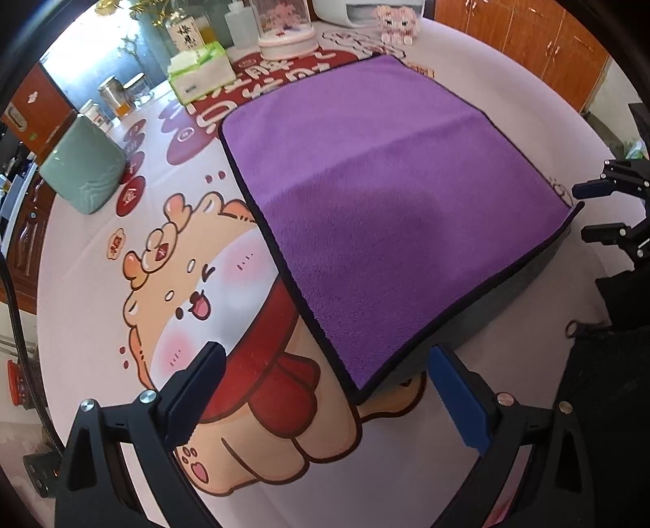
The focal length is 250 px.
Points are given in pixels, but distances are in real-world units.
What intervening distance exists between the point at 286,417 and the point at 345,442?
0.139 feet

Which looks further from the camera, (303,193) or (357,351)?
(303,193)

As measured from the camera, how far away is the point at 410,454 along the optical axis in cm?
12.8

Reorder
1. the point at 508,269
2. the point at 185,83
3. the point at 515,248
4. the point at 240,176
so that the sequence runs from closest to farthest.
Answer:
the point at 508,269, the point at 515,248, the point at 240,176, the point at 185,83

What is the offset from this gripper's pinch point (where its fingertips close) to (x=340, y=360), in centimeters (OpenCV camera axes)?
(1.1, 1.9, 2.0)

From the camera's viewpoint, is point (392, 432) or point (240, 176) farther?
point (240, 176)

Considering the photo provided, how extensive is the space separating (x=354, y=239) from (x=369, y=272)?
2.7 cm

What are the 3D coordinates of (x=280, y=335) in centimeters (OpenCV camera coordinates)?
(-2.9, 4.1, 16.3)

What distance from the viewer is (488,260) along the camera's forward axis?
16.0cm

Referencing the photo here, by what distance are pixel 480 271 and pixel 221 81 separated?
16.66 inches

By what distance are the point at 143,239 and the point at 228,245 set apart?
0.109 m

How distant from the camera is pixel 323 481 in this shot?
0.128 meters

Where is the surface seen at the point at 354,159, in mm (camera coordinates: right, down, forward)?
(27, -100, 198)

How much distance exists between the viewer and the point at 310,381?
15.2 centimetres

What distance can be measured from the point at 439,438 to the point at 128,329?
26.9 cm

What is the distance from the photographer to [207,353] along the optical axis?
9.8 cm

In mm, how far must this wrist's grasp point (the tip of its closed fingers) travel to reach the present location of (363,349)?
34

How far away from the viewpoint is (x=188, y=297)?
179 mm

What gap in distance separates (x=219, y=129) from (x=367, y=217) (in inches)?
8.19

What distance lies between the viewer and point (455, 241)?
167mm

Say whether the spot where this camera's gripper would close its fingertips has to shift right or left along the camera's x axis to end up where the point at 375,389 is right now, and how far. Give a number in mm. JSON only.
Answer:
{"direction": "right", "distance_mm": 29}

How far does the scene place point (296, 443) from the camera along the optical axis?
13.9 cm

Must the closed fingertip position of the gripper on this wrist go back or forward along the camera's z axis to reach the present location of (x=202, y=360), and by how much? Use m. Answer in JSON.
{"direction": "back", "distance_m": 0.038}

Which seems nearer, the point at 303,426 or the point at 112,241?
the point at 303,426

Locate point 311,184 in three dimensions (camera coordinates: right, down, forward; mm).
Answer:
(-9, -73, 193)

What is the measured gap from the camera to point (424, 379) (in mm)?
144

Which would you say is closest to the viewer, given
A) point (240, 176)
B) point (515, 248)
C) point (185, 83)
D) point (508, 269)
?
point (508, 269)
